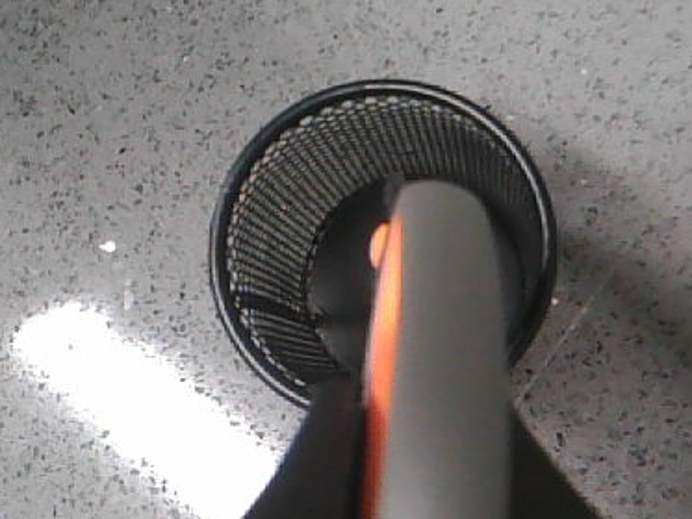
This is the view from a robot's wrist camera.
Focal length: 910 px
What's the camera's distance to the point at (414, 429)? 7.4 cm
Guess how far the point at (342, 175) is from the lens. 29.9 cm
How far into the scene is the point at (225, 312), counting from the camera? 23.3 cm
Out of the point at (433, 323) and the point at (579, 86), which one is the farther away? The point at (579, 86)
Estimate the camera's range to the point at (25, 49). 36.2 cm
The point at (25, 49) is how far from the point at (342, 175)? 14.9 cm
